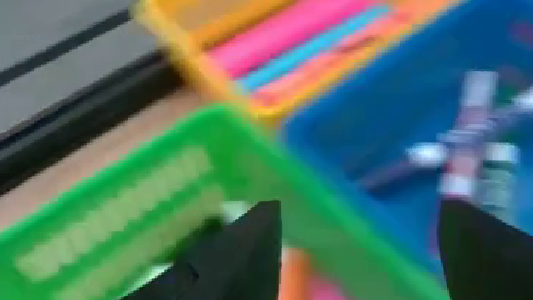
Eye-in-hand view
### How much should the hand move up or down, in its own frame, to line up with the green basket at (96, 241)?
down: 4.5 centimetres

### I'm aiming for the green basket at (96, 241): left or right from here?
left

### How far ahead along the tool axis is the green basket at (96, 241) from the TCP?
6.4 centimetres

